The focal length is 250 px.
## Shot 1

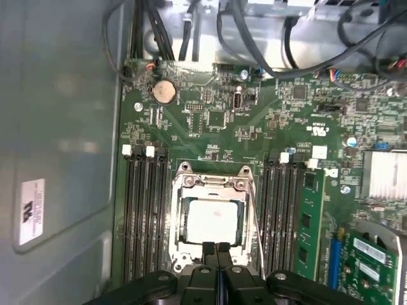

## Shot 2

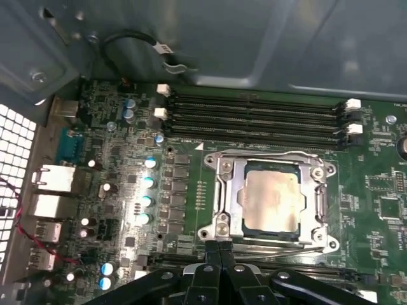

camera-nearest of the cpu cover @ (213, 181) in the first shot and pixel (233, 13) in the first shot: Pixel (233, 13) in the first shot
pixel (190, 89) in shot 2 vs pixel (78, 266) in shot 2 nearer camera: Pixel (78, 266) in shot 2
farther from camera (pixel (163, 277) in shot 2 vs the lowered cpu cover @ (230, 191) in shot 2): The lowered cpu cover @ (230, 191) in shot 2
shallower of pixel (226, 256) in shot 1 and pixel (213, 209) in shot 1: Pixel (226, 256) in shot 1
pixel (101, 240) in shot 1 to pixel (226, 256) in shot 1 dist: 13.1 centimeters
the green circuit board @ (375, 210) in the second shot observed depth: 18.9 centimeters
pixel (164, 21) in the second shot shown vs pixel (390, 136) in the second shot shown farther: Pixel (390, 136) in the second shot shown
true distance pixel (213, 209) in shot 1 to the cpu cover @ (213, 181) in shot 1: 2.5 centimeters
